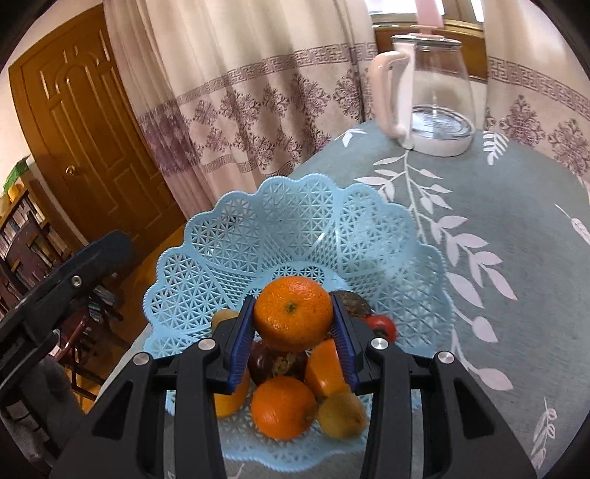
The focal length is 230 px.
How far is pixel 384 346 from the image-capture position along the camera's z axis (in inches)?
2.85

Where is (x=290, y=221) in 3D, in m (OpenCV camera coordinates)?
(-0.003, -0.020, 0.208)

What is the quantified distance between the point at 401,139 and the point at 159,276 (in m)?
0.366

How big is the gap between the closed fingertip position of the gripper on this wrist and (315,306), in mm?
31

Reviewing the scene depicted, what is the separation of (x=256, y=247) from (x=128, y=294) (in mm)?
1641

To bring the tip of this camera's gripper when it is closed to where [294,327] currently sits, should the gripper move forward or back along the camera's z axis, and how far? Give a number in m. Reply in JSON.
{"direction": "back", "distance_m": 0.033}

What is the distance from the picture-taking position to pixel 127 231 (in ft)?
4.514

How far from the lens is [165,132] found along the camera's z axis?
1.035 metres

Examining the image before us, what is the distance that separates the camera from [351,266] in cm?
18.9

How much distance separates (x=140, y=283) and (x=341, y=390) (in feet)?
5.569

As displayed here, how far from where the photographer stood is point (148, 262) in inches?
58.73

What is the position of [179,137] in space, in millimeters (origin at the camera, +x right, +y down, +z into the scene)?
(-662, -611, 1090)

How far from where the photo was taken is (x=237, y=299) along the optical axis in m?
0.194

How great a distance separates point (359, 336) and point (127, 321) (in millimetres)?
1622

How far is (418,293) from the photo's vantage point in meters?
0.133

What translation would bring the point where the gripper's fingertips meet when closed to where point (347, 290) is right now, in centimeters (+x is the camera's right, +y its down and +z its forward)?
(4.0, 0.0, 3.5)

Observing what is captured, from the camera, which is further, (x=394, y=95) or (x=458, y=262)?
(x=394, y=95)

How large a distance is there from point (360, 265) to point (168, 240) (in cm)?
177.4

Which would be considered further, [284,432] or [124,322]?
[124,322]

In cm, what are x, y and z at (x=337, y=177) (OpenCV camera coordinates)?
(5.6, -8.4, 28.1)

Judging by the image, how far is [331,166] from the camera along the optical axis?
30.1 centimetres

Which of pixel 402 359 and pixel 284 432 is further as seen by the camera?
pixel 284 432

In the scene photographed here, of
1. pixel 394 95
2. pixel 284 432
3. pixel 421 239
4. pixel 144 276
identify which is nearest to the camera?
pixel 284 432

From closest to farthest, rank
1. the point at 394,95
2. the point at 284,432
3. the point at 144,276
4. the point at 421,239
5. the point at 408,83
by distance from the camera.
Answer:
the point at 284,432 → the point at 421,239 → the point at 408,83 → the point at 394,95 → the point at 144,276

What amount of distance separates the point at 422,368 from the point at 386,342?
0.019 meters

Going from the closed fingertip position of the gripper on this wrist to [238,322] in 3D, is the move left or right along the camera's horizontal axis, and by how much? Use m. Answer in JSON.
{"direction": "left", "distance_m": 0.025}

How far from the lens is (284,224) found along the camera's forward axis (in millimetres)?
210
